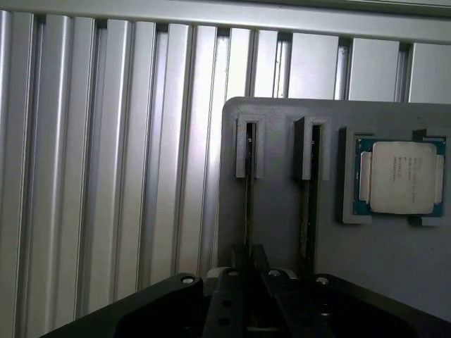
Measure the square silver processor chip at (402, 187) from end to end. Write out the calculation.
Physical size ≈ 4.2 cm
Endpoints: (401, 214), (405, 141)
Apparent size = √((405 - 401)² + (214 - 141)²) = 73 px
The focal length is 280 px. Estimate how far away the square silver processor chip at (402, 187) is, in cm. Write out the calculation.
Distance from the camera = focal length · physical size / apparent size = 280 · 4.2 / 73 = 16.1 cm
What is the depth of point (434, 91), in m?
0.178
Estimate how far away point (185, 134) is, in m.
0.183
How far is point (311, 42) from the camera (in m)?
0.179
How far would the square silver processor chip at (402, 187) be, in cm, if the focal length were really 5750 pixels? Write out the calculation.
Distance from the camera = focal length · physical size / apparent size = 5750 · 4.2 / 73 = 330.8 cm
